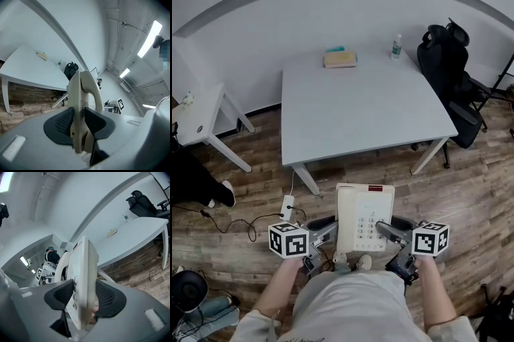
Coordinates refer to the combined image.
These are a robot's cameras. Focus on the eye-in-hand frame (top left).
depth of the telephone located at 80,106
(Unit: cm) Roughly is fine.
11 cm

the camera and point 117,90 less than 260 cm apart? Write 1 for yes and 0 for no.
0

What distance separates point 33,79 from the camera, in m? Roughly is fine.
0.28 m

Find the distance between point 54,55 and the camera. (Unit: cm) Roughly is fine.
115 cm

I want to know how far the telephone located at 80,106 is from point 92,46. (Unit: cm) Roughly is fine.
221 cm

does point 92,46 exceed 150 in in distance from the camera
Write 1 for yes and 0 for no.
0

